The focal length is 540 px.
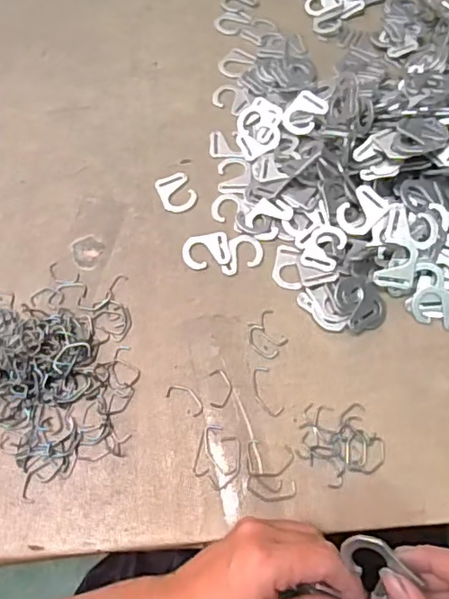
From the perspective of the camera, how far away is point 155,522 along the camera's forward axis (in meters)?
0.43

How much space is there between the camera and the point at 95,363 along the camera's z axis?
0.48 metres

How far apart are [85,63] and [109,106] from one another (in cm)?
7.9

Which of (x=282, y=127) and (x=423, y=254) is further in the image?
(x=282, y=127)

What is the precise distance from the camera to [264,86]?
1.962 ft

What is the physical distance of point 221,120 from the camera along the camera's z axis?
1.930 feet

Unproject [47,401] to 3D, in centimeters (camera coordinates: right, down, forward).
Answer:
(-14.9, 8.5, 46.2)

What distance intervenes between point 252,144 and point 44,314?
0.27m

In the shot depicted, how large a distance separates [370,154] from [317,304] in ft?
0.50

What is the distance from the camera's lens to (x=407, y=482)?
44.8 cm

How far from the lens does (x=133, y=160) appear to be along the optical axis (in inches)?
22.18

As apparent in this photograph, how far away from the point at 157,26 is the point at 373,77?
10.66 inches

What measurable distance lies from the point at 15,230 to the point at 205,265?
0.633ft

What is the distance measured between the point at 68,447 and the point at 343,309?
0.846 ft

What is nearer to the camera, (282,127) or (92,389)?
(92,389)

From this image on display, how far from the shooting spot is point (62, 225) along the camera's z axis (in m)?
0.53

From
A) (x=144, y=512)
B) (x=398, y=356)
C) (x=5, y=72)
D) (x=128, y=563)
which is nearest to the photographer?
(x=144, y=512)

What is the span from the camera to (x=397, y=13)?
0.63m

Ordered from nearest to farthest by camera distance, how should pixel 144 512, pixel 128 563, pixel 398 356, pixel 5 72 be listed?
1. pixel 144 512
2. pixel 398 356
3. pixel 128 563
4. pixel 5 72

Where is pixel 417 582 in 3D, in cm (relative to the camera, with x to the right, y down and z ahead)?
(10.5, 15.4, 31.7)

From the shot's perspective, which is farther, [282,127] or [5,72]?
[5,72]

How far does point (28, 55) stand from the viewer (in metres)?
0.63

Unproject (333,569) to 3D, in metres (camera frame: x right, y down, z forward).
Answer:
(0.063, 0.156, 0.334)
